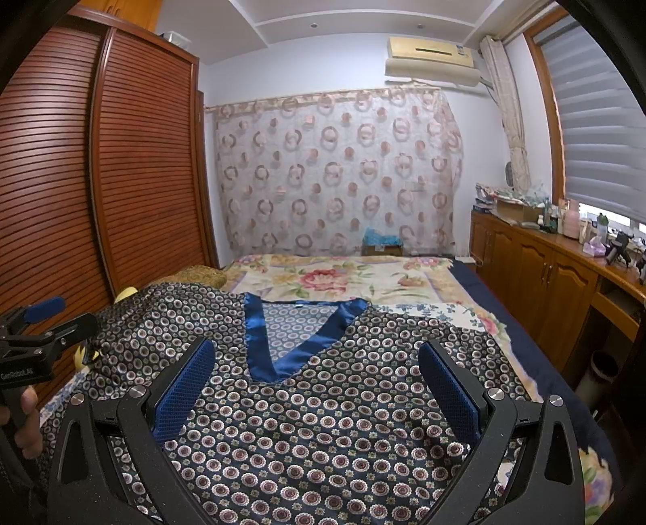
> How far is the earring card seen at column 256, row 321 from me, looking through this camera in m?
not found
> How far from the camera would you say the bed seen at column 343, row 279 is in m?
1.295m
> Estimate, in the real 3D scene, the distance from the spot at pixel column 365, row 456 to the spot at pixel column 158, row 221. Use m.
1.183m
